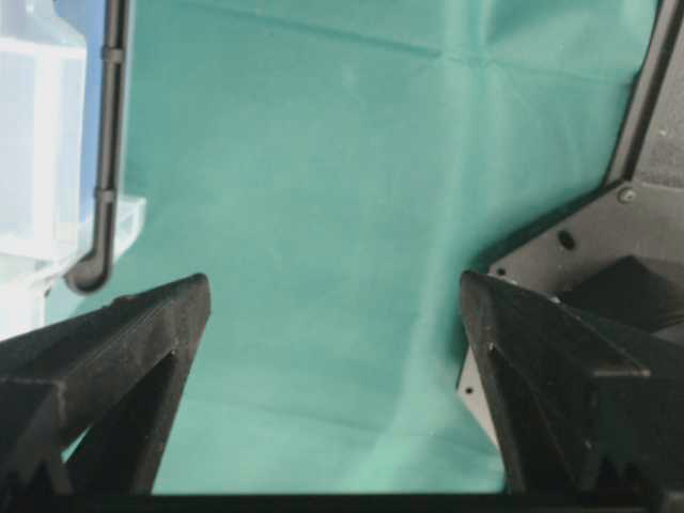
Q1. is the surface at x=512, y=96 closer than 60 centimetres to the camera
A1. Yes

Q2. Report the depth value at the surface at x=583, y=394. Tell me briefly.
A2. Close to 9.7 centimetres.

Q3. So how far away from us is the surface at x=665, y=111 in this picture? Answer in a sentence.
A3. The camera is 37.3 centimetres from the surface at x=665, y=111.

